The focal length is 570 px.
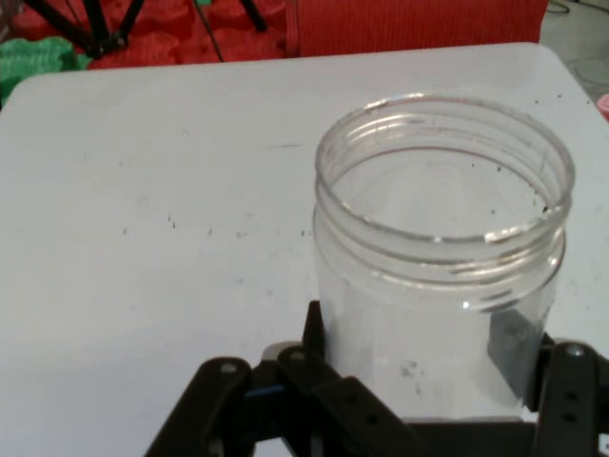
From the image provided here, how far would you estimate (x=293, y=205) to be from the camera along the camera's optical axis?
1.596 ft

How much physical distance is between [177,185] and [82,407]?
0.215 meters

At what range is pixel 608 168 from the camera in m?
0.503

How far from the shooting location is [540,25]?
71.9 centimetres

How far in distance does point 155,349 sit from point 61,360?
61mm

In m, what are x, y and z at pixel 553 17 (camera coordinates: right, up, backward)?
(0.876, 0.744, -2.044)

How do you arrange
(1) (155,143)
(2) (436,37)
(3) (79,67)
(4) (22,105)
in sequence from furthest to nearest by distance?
(3) (79,67) > (2) (436,37) > (4) (22,105) > (1) (155,143)

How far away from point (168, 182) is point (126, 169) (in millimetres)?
47

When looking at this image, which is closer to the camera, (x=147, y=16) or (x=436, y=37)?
(x=436, y=37)

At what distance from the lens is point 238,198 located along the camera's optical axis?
0.496 metres

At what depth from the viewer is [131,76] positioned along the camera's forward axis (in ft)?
2.144

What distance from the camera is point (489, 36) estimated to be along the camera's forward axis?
2.382 feet

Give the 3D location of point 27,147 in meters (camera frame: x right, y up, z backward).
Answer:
(-0.268, 0.079, -0.562)

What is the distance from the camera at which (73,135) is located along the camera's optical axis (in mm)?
574

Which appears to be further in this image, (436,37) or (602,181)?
(436,37)

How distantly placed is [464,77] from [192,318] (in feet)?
1.322

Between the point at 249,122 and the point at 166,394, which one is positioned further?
the point at 249,122

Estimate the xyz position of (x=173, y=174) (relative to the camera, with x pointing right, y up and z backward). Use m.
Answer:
(-0.118, 0.049, -0.523)

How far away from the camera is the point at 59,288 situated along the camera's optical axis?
0.429 meters

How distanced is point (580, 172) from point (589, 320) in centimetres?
16.4

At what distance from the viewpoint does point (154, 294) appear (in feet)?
1.382

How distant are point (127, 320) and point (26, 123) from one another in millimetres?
301

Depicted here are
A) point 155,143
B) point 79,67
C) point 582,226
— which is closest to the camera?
point 582,226
